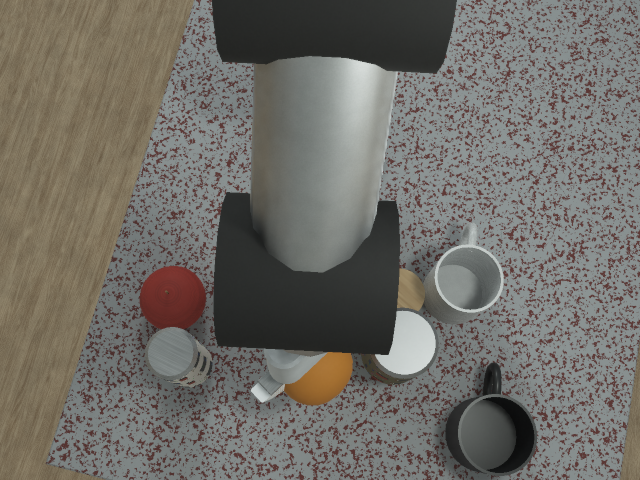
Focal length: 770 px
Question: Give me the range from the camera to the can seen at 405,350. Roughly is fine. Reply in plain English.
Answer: The can seen at 405,350 has a depth from the camera of 79 centimeters.

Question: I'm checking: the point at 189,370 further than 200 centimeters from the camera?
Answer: No

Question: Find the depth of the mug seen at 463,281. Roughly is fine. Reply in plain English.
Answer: The scene depth at the mug seen at 463,281 is 92 centimeters.

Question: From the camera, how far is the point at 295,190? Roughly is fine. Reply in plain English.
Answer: The point at 295,190 lies at roughly 45 centimeters from the camera.

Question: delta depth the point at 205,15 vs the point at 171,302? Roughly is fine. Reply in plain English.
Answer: Taking the point at 171,302 as the reference, the point at 205,15 is farther away by 16 centimeters.

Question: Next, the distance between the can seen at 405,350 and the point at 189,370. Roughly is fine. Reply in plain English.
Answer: Measured point to point, the can seen at 405,350 and the point at 189,370 are 22 centimeters apart.

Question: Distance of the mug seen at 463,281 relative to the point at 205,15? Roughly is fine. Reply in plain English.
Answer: The mug seen at 463,281 lies at a distance from the point at 205,15 of about 48 centimeters.

